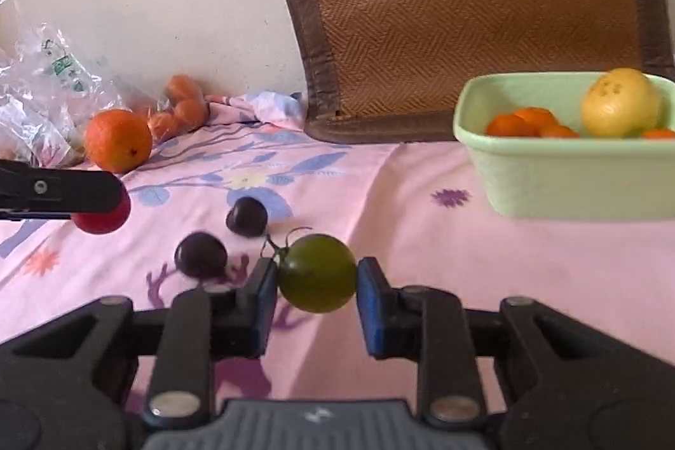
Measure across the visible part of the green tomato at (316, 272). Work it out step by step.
Actual size ≈ 2.5 cm
Edge pixels: (310, 233), (323, 313)
Size in the image = √((323 − 310)² + (313 − 233)²) = 81 px
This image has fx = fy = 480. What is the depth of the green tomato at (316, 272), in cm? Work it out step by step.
Depth = focal length × actual size / size in the image = 480 × 2.5 / 81 = 14.8 cm
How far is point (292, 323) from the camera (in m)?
0.209
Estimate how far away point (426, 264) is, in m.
0.233
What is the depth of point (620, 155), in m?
0.204
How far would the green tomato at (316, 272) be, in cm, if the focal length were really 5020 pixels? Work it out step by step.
Depth = focal length × actual size / size in the image = 5020 × 2.5 / 81 = 154.9 cm
